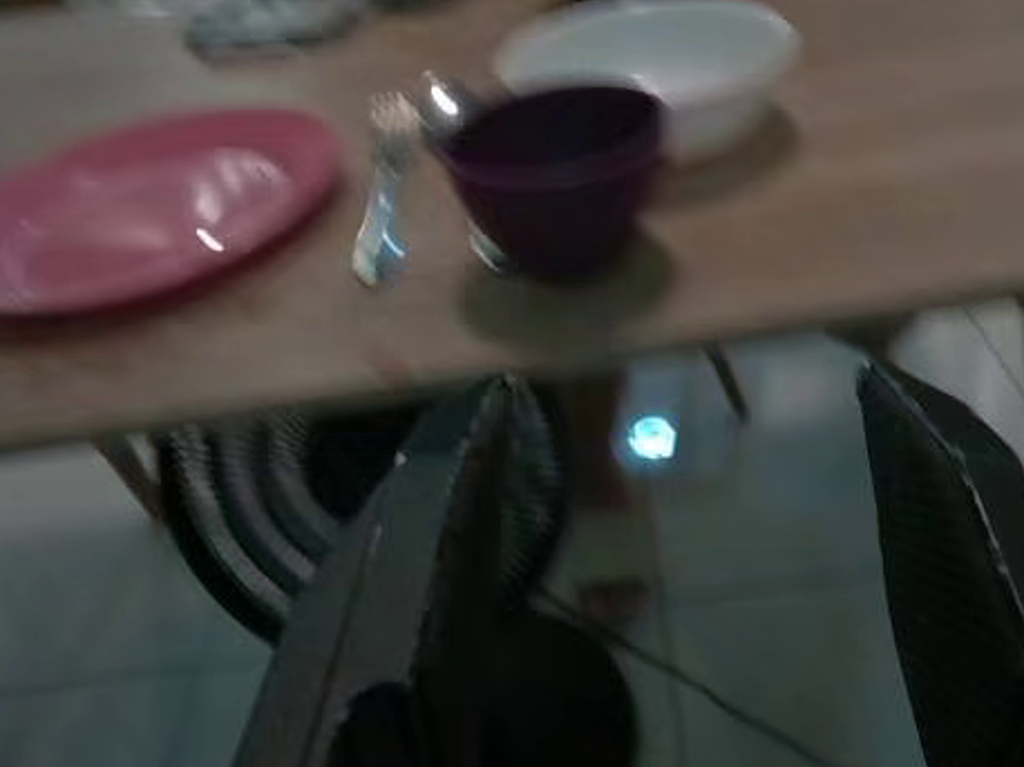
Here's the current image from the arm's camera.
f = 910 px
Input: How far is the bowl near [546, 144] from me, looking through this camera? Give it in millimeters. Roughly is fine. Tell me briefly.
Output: 423 mm or so.
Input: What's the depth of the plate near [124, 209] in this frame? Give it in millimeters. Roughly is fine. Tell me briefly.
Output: I'd say 504 mm.
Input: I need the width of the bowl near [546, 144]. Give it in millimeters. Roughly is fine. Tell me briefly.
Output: Approximately 78 mm.
